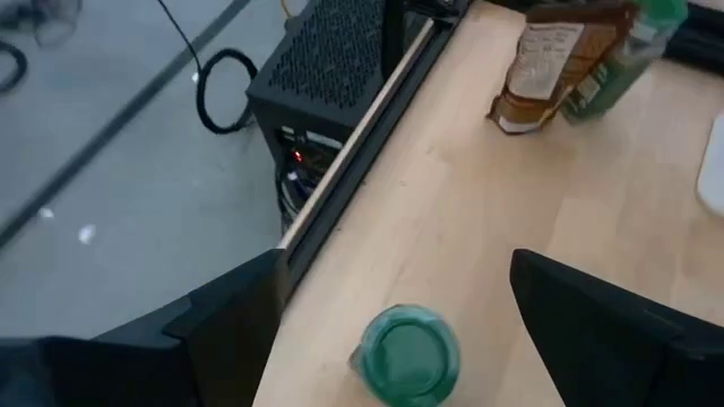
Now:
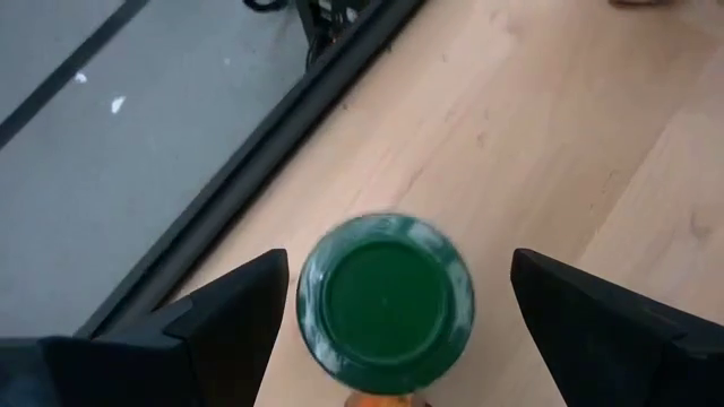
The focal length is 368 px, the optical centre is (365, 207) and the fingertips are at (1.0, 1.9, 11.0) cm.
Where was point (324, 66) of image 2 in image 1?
[322, 202]
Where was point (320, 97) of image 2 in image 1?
[323, 224]
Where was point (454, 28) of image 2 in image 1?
[405, 163]
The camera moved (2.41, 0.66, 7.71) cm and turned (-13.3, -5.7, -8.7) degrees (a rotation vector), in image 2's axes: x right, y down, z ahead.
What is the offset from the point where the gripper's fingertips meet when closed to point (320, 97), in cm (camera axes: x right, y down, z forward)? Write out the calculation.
Match in image 1: (323, 224)
Lens distortion: small
With the camera's turn undone = (323, 224) rotated by (13.3, 5.7, 8.7) degrees = (364, 134)
Shift in x = 364 − 320 = 44 px
Pixels from centre = 364 − 365 = -1 px
Depth = (focal length × move right − pixels from centre × move ahead) / shift = (368 × 2.41 − (-1) × 7.71) / 44 = (886.88 − (-7.71)) / 44 = 894.59 / 44 = 20.3 cm
Right of the camera = (x − centre x) × depth / focal length = (320 − 365) × 20.3 / 368 = -2.5 cm
Down from the camera = (y − centre y) × depth / focal length = (97 − 207) × 20.3 / 368 = -6.1 cm
Offset = (right, down, depth) − fingertips = (-2.5, -6.1, 20.3) − (1.0, 1.9, 11.0) = (-3.5, -8.0, 9.3) cm
Between the fingers? no
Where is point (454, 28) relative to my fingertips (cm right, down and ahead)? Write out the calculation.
Match in image 1: (405, 163)
Lens distortion: small
With the camera's turn undone = (405, 163) rotated by (13.3, 5.7, 8.7) degrees = (459, 81)
Shift in y = 81 − 28 = 53 px
Pixels from centre = 81 − 207 = -126 px
Depth = (focal length × move down − pixels from centre × move ahead) / shift = (368 × 0.66 − (-126) × 7.71) / 53 = (242.88 − (-971.46)) / 53 = 1214.34 / 53 = 22.9 cm
Right of the camera = (x − centre x) × depth / focal length = (454 − 365) × 22.9 / 368 = 5.5 cm
Down from the camera = (y − centre y) × depth / focal length = (28 − 207) × 22.9 / 368 = -11.1 cm
Offset = (right, down, depth) − fingertips = (5.5, -11.1, 22.9) − (1.0, 1.9, 11.0) = (4.5, -13.0, 11.9) cm
Between the fingers? no
